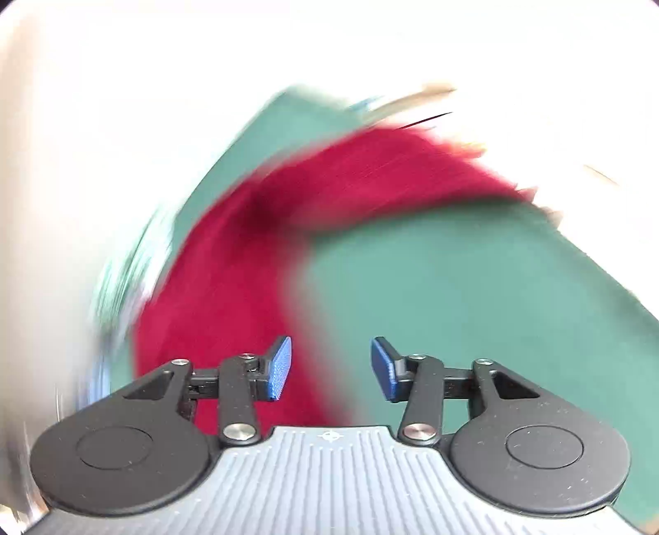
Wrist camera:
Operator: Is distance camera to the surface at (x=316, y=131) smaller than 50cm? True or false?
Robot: true
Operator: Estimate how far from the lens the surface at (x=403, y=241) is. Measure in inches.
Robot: I'd say 8.5in.
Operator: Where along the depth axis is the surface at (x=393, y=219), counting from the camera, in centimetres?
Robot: About 23.1cm from the camera.
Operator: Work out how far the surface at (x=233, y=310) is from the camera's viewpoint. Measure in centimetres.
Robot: 30.5cm from the camera.
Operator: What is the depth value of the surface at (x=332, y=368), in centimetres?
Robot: 20.6cm or so.
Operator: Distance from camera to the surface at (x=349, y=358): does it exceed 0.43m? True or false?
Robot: false
